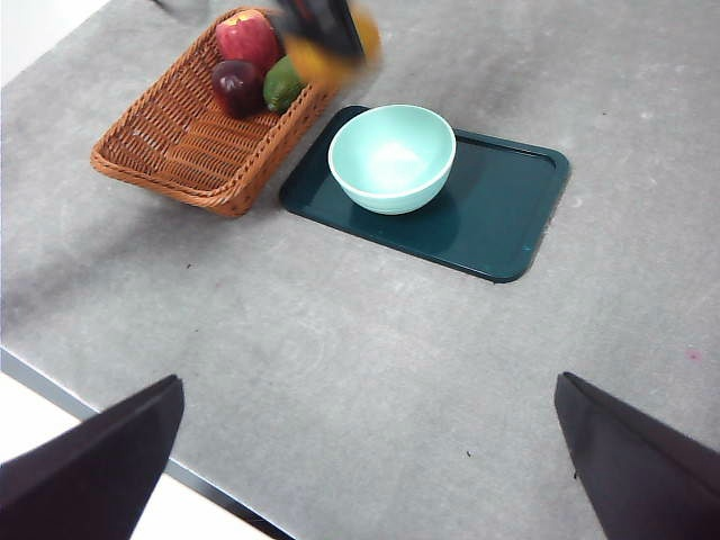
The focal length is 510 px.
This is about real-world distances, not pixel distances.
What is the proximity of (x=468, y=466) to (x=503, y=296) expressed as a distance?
14.6 centimetres

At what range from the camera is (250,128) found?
0.595 metres

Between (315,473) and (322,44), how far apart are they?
1.025 ft

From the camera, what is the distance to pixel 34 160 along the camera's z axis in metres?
0.640

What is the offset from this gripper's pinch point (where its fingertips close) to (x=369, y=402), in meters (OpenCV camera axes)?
(-0.001, 0.078, 0.285)

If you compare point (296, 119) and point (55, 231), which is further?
point (55, 231)

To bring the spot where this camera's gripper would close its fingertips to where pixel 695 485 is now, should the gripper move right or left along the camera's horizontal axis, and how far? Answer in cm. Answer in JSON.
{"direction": "right", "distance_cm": 4.8}

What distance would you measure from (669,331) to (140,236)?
0.508 metres

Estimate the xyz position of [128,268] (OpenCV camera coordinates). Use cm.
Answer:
(-24.6, 0.0, 52.1)

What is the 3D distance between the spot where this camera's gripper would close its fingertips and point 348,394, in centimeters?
30.1

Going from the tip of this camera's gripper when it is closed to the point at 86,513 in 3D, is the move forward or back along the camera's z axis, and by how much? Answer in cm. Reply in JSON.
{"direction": "back", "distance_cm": 3.5}

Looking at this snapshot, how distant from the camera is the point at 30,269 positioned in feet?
1.774

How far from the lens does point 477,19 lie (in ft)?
2.170

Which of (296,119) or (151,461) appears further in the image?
(296,119)

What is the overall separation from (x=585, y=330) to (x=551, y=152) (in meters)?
0.193

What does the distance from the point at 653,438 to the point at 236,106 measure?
569 millimetres

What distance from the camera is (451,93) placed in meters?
0.593

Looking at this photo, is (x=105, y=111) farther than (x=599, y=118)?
Yes

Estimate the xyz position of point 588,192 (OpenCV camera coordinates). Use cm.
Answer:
(21.0, -7.3, 48.8)

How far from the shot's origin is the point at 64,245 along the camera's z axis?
1.810 ft

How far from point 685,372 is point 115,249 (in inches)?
21.19

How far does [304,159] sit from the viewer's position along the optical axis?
56.6cm

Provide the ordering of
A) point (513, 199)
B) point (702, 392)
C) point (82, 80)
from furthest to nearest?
point (82, 80), point (513, 199), point (702, 392)

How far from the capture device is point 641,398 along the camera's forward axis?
37.9 cm

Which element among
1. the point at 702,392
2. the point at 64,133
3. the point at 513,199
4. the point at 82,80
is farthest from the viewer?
the point at 82,80

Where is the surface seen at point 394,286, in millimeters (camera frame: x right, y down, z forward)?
(23, 16, 463)

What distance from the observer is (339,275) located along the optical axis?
0.479 meters
